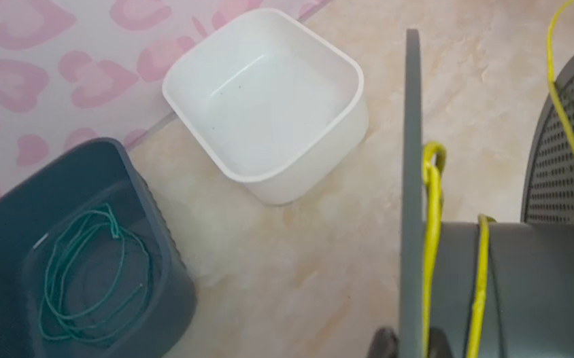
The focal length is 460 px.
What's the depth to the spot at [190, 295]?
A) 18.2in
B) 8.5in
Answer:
A) 18.2in
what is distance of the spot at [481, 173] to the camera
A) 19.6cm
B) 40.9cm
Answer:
B) 40.9cm
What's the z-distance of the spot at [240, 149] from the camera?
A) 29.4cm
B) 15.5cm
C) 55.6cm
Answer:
C) 55.6cm
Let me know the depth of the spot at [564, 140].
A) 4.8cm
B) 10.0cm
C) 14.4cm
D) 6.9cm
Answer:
C) 14.4cm
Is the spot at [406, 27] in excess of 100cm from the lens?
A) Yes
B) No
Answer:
B) No
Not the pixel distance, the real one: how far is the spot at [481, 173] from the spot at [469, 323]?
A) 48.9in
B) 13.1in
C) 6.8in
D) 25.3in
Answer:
B) 13.1in
